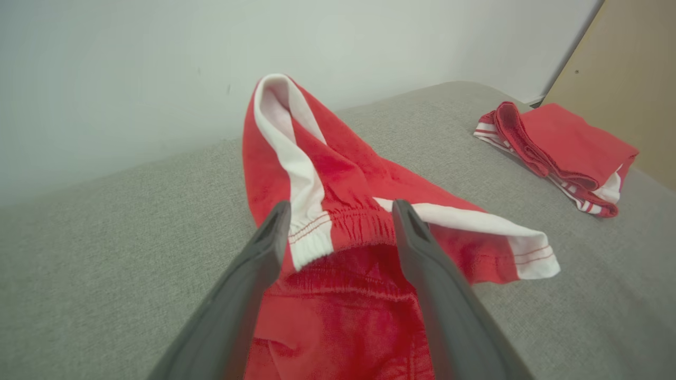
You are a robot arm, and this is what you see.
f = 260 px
Which is farther from the spot the photo was taken from, the garment at (338,173) or the spot at pixel (518,133)?
The spot at pixel (518,133)

Work out how far the garment at (338,173) is from the spot at pixel (151,188). (Unit: inches) Round it.
8 inches

What's the distance to the spot at pixel (279,229) from the camera position, in inches? Round it.
4 inches

Does the spot at pixel (444,330) fall at a range of less than 4.3 inches from the camera?
Yes

Looking at this photo, would you say the spot at pixel (151,188) is nearer to the camera than the spot at pixel (209,51)?
Yes

Of the spot at pixel (478,102) and the spot at pixel (170,89), which one is farther from the camera?
The spot at pixel (478,102)

Estimate, in the real 3D scene, the distance from the spot at pixel (170,89) to the spot at pixel (518,133). (Unit: inches) Round it.
18 inches

